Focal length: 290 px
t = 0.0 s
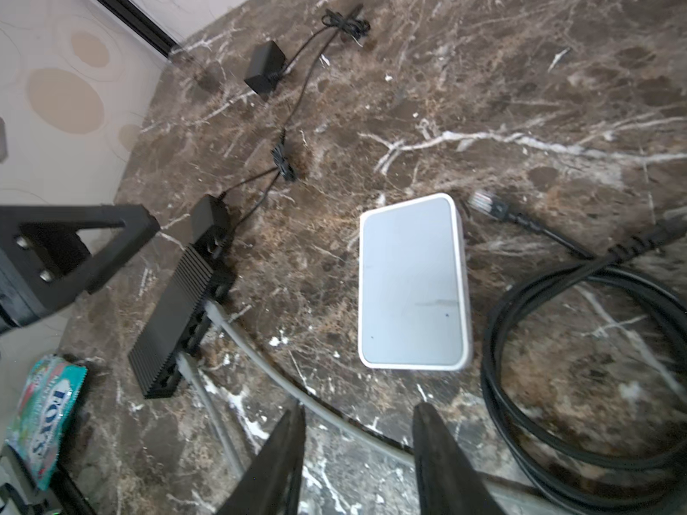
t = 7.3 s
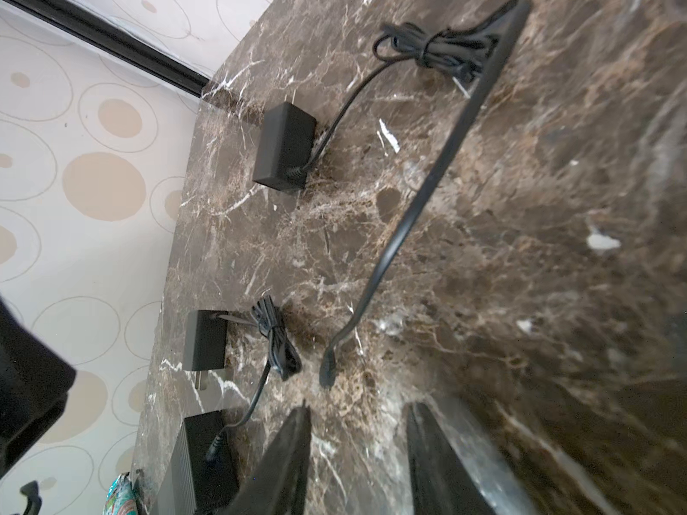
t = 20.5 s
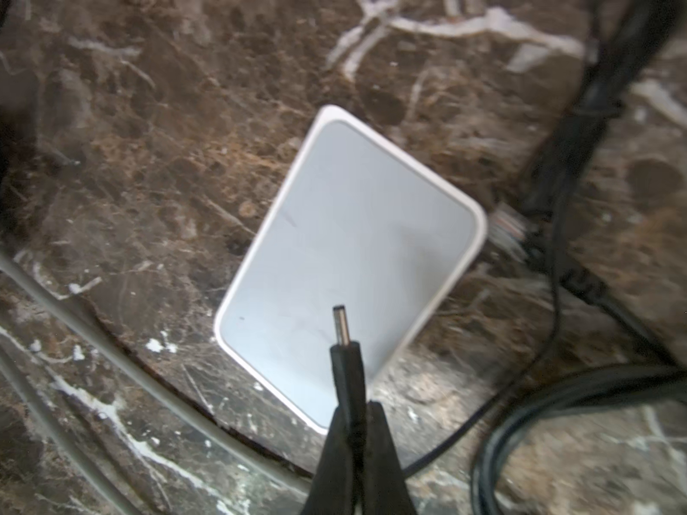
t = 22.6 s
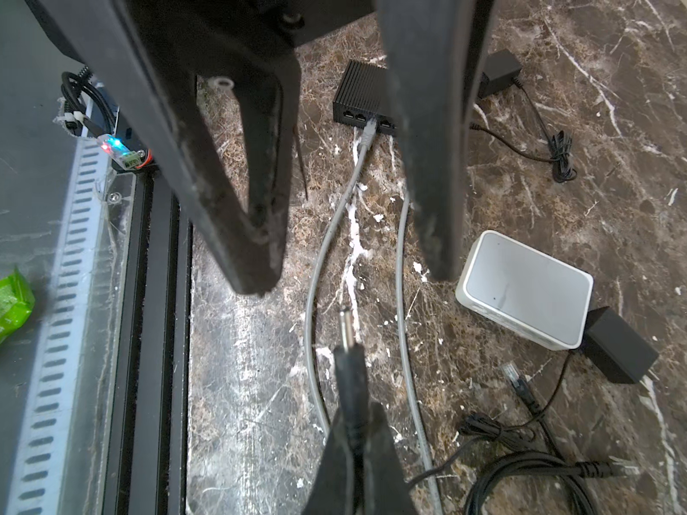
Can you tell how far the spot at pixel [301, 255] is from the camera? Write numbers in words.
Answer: twenty-nine centimetres
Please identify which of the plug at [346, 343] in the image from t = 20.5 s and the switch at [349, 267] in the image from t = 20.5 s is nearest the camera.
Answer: the plug
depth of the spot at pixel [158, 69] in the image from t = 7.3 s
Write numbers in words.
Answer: fifty-one centimetres
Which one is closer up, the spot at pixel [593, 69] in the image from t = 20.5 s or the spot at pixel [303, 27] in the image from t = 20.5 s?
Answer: the spot at pixel [593, 69] in the image from t = 20.5 s
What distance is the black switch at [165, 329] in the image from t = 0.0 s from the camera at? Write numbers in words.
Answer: thirty-one centimetres
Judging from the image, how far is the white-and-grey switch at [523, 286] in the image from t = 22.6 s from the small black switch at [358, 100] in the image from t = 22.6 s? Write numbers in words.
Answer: twenty-five centimetres
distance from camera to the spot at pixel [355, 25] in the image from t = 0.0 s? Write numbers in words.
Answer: thirty centimetres
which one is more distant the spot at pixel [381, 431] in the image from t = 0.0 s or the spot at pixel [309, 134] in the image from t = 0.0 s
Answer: the spot at pixel [309, 134] in the image from t = 0.0 s
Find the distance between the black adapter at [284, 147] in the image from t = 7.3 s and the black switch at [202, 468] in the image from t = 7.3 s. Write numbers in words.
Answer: twenty-two centimetres
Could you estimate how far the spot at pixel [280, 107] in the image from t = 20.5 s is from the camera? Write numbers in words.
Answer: thirteen centimetres
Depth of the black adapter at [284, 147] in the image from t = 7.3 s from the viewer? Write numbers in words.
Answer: nineteen centimetres
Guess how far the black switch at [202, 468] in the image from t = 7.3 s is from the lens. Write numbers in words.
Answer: twenty-two centimetres
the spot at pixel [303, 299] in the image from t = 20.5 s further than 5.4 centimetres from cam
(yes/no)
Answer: yes
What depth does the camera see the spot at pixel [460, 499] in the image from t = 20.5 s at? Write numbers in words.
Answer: thirteen centimetres
